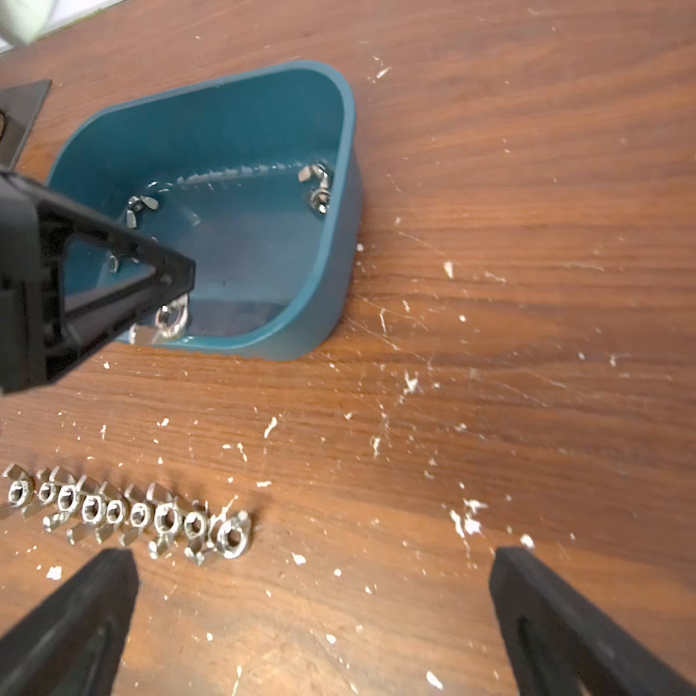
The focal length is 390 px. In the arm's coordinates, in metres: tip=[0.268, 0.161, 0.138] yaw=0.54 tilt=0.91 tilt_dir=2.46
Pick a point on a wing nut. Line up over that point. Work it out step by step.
Wing nut: pixel (170, 319)
Where the gripper would land: (394, 543)
Gap right in the picture ≈ -0.092 m
Gap up in the picture ≈ 0.099 m
Picture right, in the arm's axes = (cos(yaw), sin(yaw)) = (cos(0.54), sin(0.54)) = (0.858, 0.514)
Picture up, in the arm's axes = (-sin(yaw), cos(yaw)) = (-0.514, 0.858)
Move = gap right · picture right + gap up · picture up = -0.092 · (0.858, 0.514) + 0.099 · (-0.514, 0.858) = (-0.130, 0.038) m
Target = tip + move = (0.268, 0.161) + (-0.130, 0.038) = (0.138, 0.199) m
Length of the move = √((-0.130)² + 0.038²) = 0.135 m
Lined up already (within 0.02 m)? 0.135 ≥ 0.02, so no
